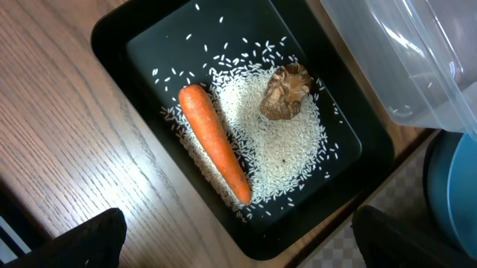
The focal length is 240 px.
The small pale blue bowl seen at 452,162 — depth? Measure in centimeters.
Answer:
Roughly 24.9 cm from the viewpoint.
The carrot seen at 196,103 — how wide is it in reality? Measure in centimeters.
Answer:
My estimate is 2.4 cm.
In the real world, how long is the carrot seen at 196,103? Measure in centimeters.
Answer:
13.2 cm or so.
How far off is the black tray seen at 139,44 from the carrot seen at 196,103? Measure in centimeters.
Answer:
About 9.1 cm, straight-line.
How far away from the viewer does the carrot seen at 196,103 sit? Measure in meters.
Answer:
Maybe 0.225 m.
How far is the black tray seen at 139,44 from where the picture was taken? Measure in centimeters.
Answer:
24.5 cm from the camera.
